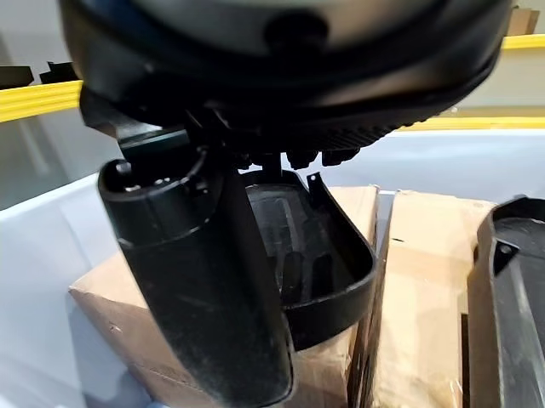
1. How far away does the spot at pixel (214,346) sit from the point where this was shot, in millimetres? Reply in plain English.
About 68 mm.
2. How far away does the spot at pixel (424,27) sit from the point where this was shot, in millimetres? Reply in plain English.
About 41 mm.
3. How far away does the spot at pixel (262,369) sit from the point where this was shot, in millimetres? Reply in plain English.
About 72 mm.
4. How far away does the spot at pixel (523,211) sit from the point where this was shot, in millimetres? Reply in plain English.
About 241 mm.
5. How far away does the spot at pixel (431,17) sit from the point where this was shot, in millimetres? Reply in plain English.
About 40 mm.
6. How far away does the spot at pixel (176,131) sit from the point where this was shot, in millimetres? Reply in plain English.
About 59 mm.
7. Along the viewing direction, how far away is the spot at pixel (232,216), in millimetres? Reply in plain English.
It's 63 mm away.
